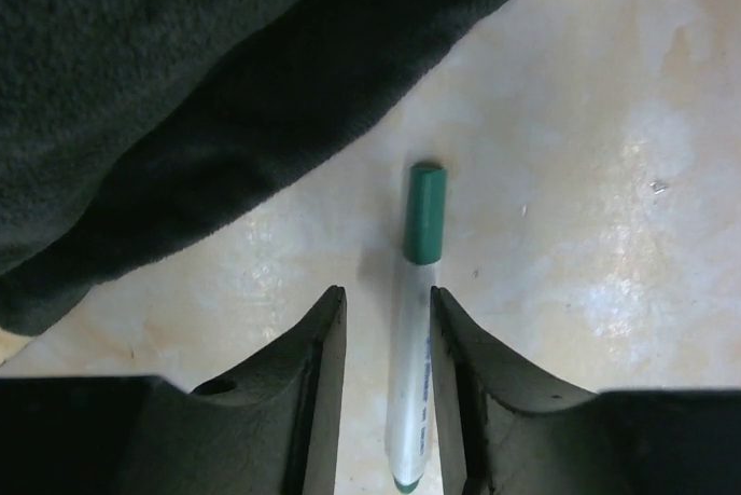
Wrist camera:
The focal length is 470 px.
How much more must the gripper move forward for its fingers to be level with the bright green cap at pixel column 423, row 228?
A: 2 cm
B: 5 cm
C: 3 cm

A

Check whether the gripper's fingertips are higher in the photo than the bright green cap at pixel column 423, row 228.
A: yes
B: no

B

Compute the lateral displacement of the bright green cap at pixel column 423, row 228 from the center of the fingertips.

Right 1 cm

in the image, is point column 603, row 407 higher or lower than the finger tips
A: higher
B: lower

B

